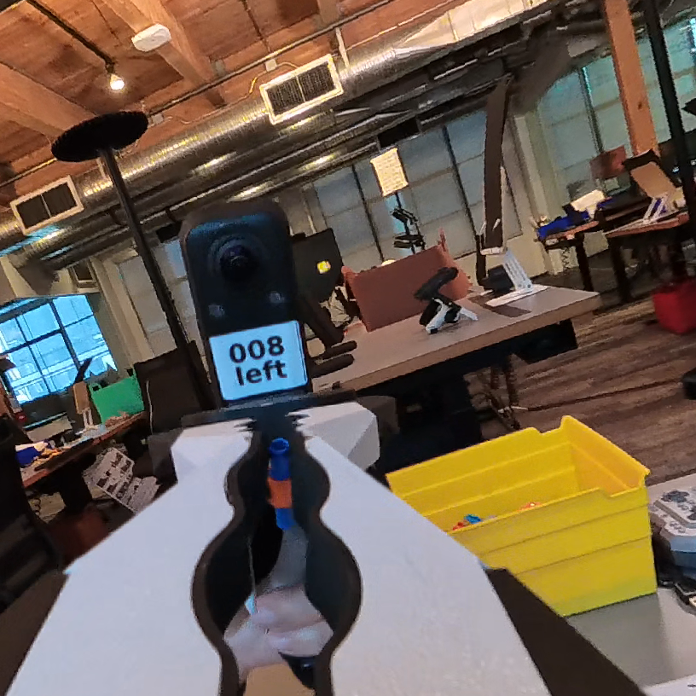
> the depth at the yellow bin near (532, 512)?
Close to 506 mm.
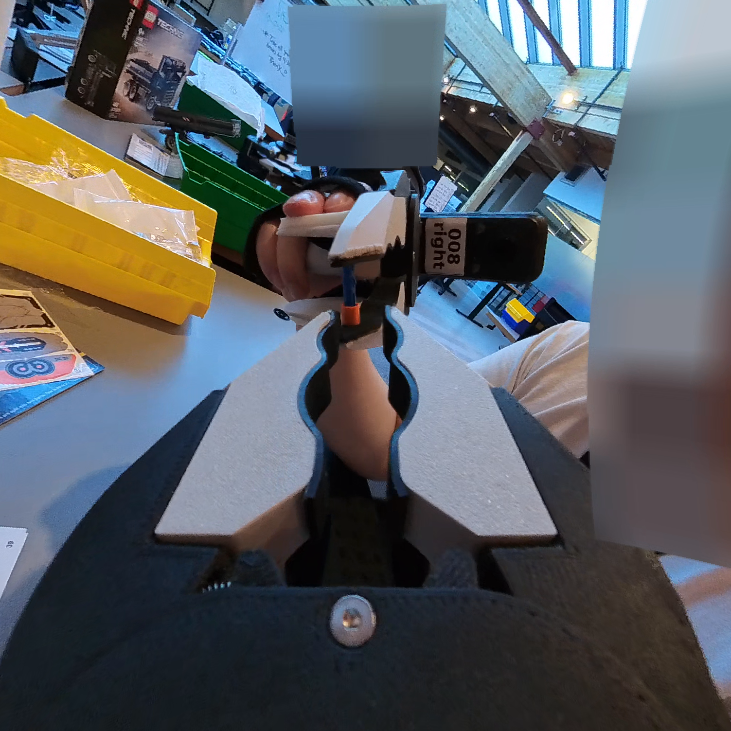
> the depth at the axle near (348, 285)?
Close to 145 mm.
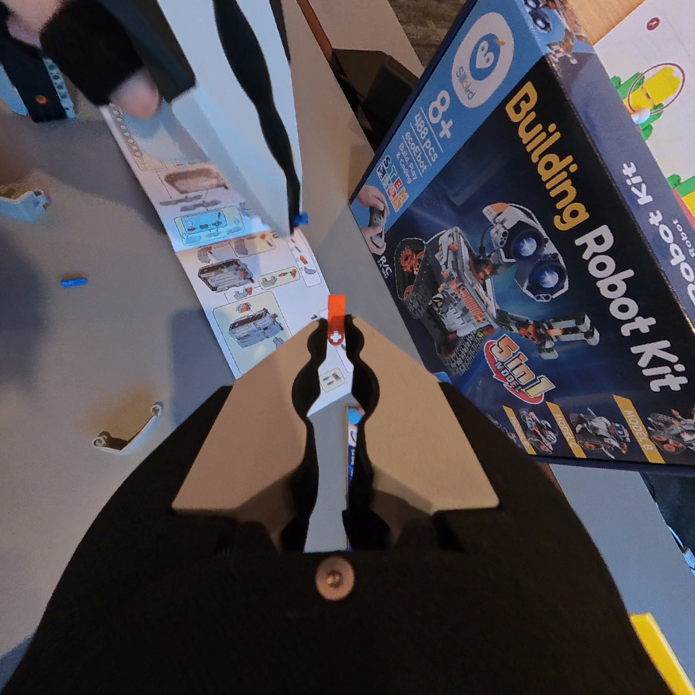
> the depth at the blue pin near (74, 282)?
Close to 251 mm.
